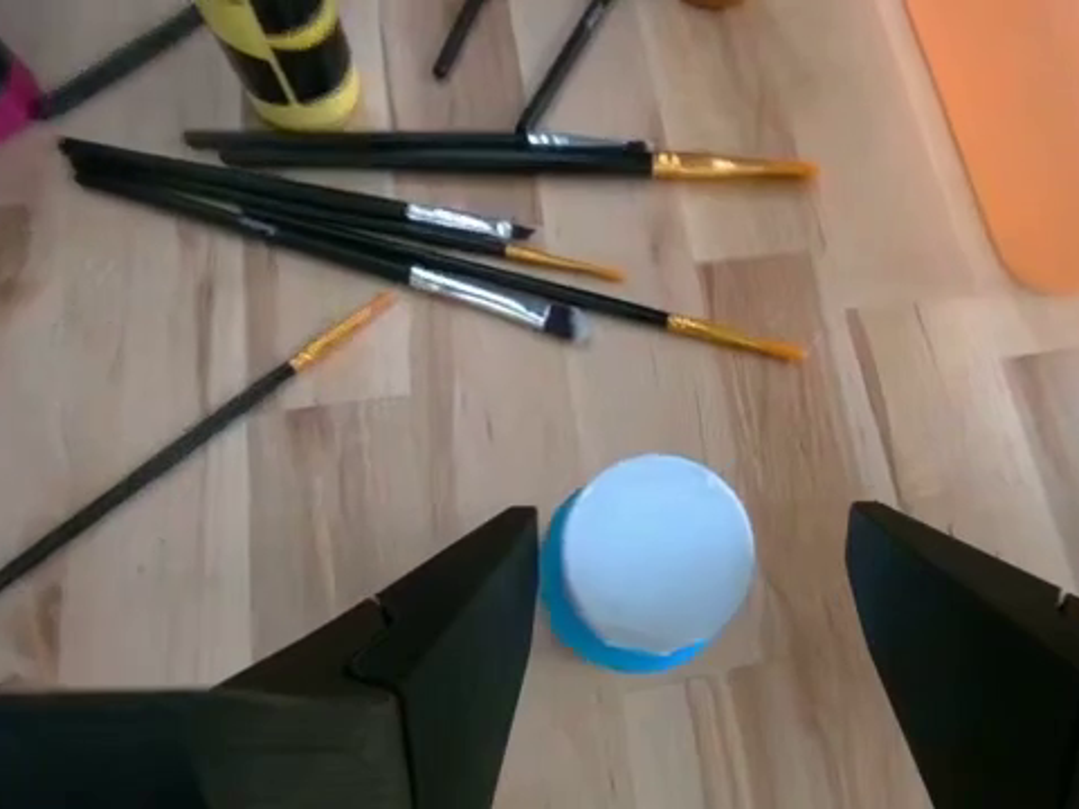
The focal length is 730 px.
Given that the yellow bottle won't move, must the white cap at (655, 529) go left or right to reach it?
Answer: Left.
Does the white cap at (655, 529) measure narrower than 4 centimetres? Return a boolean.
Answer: True
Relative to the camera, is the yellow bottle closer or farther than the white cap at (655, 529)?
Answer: Farther.
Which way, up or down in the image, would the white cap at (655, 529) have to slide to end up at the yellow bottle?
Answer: Up.
